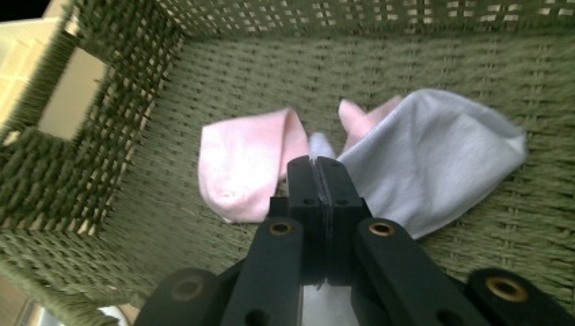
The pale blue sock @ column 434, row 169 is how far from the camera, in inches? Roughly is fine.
About 7 in

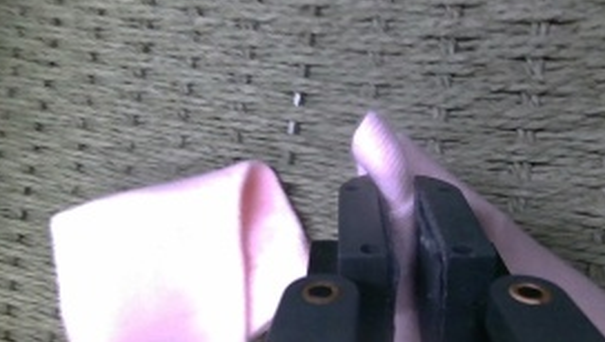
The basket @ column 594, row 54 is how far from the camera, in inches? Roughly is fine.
About 5 in

